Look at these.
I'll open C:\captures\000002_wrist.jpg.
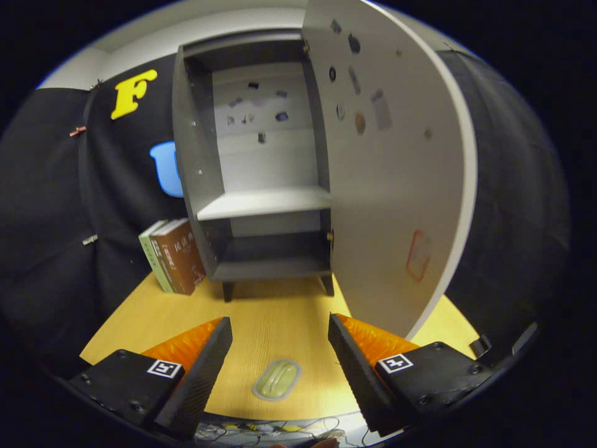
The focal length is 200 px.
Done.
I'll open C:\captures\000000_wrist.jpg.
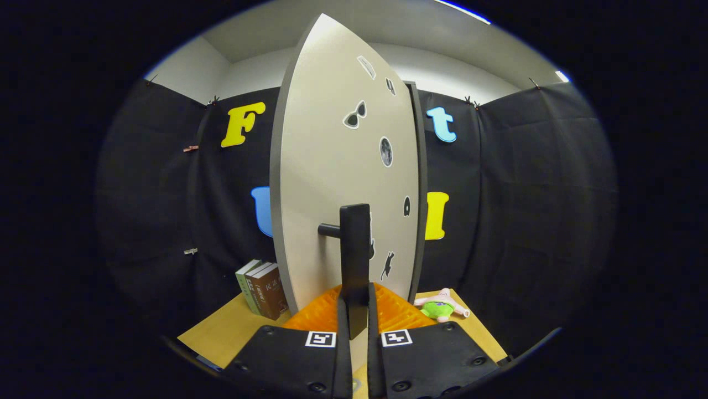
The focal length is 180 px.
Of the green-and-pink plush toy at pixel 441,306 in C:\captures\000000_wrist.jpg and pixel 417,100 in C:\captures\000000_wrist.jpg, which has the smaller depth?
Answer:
pixel 417,100 in C:\captures\000000_wrist.jpg
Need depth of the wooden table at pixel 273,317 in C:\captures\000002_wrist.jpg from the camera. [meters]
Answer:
0.474
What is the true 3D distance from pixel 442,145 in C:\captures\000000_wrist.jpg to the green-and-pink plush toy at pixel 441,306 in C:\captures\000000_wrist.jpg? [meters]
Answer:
0.969
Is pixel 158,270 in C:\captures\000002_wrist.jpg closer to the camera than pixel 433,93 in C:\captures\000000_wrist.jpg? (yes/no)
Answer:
Yes
